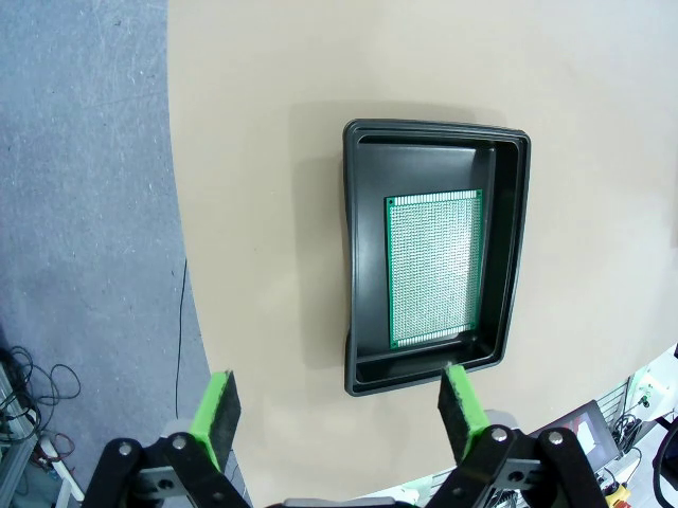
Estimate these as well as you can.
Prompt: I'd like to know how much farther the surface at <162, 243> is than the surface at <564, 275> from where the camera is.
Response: ~73.0 centimeters

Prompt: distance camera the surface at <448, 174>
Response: ~26.6 centimeters

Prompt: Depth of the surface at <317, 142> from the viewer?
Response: ~23.7 centimeters

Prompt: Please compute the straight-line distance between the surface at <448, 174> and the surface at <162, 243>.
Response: ~100.6 centimeters

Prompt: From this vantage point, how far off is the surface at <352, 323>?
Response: ~24.7 centimeters

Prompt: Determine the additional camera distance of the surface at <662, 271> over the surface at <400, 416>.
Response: ~8.2 centimeters

